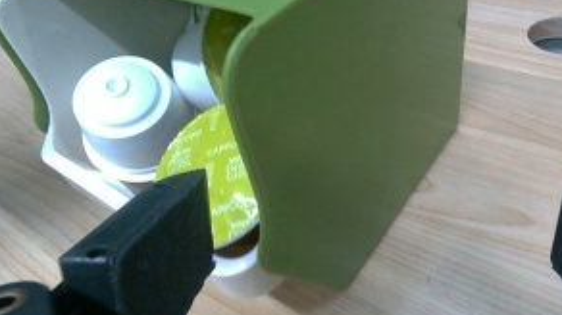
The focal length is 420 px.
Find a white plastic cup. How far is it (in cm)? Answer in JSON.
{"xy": [131, 108], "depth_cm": 15.7}
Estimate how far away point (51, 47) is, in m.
0.17
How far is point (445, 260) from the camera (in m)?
0.19
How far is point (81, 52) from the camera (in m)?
0.18
